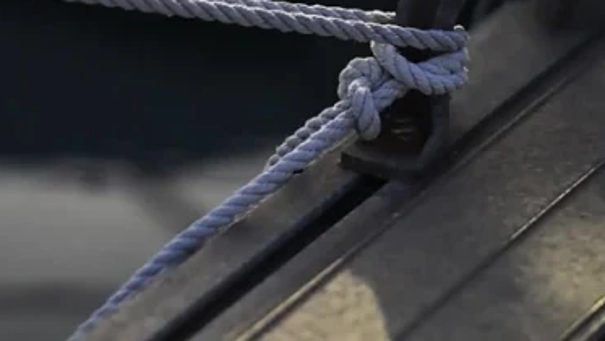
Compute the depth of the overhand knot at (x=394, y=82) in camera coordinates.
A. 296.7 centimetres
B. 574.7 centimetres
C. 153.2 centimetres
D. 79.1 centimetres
D.
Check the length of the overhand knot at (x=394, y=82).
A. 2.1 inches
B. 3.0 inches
A.
